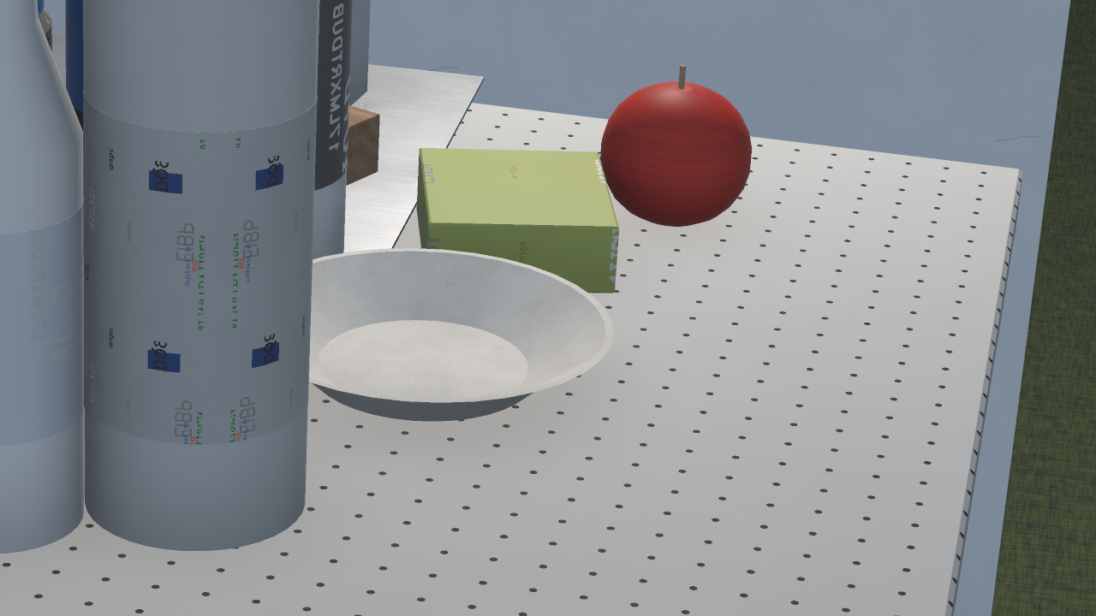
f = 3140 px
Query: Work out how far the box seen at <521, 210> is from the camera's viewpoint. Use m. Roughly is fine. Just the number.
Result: 1.3
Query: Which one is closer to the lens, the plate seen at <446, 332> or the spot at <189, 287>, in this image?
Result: spot at <189, 287>
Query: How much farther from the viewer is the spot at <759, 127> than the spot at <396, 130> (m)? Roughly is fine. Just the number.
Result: 0.4
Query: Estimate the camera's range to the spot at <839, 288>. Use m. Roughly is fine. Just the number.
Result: 1.3
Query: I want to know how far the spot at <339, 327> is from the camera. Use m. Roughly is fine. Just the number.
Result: 1.2
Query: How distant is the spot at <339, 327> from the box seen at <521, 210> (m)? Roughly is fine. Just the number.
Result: 0.1
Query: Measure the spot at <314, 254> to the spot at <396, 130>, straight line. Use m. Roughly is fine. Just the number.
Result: 0.2
